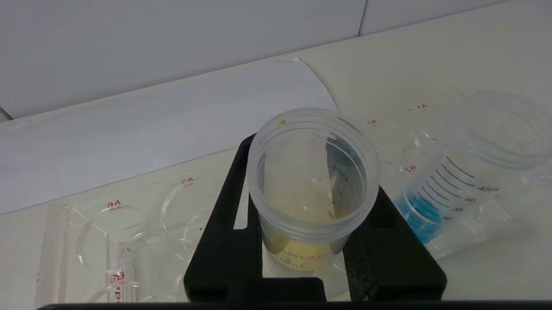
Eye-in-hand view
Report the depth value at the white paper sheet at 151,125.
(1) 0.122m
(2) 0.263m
2
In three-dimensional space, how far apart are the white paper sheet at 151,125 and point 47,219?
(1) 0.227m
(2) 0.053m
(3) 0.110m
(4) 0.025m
3
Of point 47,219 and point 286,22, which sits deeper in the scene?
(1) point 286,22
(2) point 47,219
1
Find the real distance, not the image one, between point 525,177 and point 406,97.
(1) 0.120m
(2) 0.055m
1
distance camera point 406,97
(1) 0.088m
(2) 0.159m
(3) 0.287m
3
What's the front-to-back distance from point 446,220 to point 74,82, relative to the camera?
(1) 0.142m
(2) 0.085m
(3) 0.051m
1
